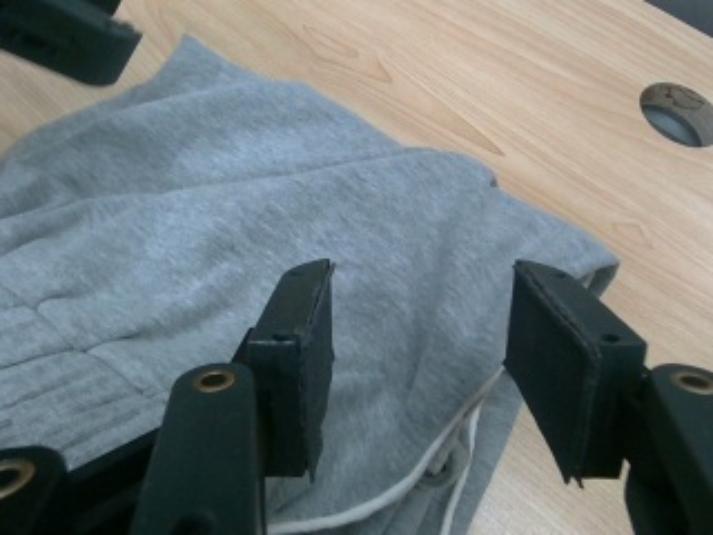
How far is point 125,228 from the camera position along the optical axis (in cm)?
18.6

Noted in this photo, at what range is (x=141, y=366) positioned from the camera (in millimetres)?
166

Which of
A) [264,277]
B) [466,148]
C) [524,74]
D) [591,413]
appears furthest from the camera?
[524,74]

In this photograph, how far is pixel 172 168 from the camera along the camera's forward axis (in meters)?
0.203

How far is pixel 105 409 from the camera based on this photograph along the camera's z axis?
0.506 ft

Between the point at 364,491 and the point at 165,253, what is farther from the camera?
the point at 165,253

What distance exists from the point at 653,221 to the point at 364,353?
0.170 meters

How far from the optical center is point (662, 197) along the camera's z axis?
0.790ft

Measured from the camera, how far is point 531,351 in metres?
0.091

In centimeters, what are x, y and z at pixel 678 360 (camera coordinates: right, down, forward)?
(13.8, 4.0, 20.0)

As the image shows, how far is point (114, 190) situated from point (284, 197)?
0.071 m

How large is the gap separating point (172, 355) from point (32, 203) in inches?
3.42

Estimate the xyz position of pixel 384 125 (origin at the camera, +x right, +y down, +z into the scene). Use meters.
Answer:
(0.014, -0.072, 0.246)

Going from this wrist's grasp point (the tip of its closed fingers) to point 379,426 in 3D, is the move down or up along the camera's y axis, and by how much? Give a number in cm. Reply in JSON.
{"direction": "down", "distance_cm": 4.2}

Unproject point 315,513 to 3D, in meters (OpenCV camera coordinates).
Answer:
(-0.011, 0.068, 0.133)

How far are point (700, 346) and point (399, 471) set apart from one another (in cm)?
15.2

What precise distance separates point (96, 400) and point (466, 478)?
124 mm

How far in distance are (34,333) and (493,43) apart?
0.271 meters

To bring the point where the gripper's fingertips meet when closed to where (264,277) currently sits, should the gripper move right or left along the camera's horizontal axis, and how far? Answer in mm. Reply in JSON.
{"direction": "left", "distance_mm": 48}

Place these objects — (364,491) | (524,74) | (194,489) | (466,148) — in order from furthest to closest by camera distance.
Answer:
(524,74)
(466,148)
(364,491)
(194,489)

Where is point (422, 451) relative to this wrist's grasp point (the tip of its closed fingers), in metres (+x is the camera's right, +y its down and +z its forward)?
(0.006, 0.050, 0.036)

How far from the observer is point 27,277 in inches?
7.02

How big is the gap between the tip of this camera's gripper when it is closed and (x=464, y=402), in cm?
5.6

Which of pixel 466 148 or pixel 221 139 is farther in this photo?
pixel 466 148

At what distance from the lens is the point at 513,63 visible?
10.87 inches

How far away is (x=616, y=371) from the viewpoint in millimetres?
69

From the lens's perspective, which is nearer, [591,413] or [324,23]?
[591,413]
